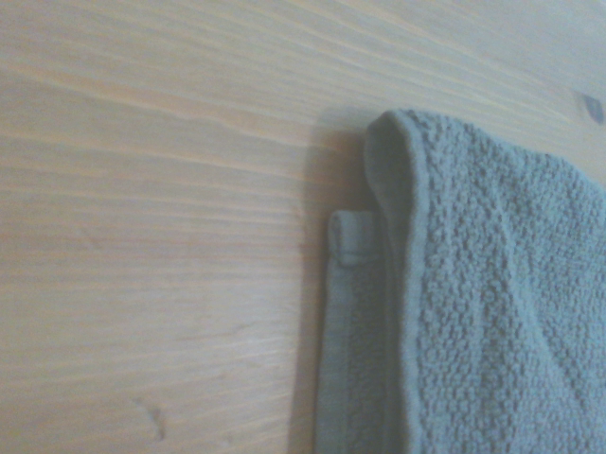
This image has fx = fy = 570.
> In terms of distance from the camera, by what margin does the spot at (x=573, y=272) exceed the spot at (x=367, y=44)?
1.3 in
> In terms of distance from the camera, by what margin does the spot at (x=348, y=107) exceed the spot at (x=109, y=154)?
2.2 in
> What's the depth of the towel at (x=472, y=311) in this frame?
6.8 in
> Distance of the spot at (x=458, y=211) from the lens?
6.9 in
